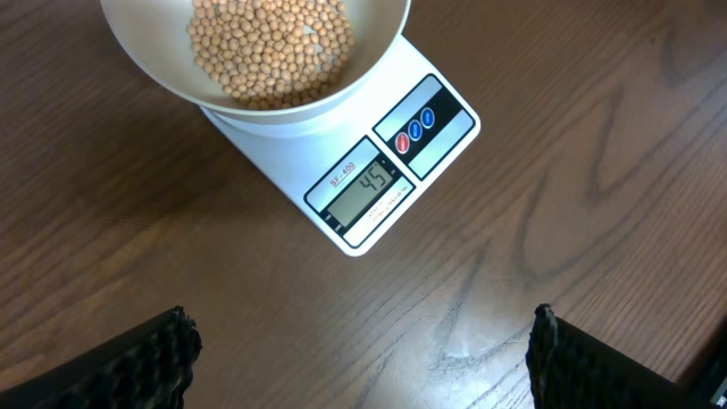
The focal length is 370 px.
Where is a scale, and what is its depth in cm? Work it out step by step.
Pixel: (354, 172)
Opposite edges: (277, 187), (414, 48)
Span in pixels = √((414 - 277)² + (187 - 48)²) = 195 px
True span ≈ 15.2 cm
Distance from the camera = focal length · true span / span in pixels = 370 · 15.2 / 195 = 28.8 cm
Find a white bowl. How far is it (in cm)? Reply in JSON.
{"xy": [148, 22], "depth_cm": 21.8}
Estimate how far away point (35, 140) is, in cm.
27.2
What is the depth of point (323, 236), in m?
0.285
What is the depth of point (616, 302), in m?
0.302
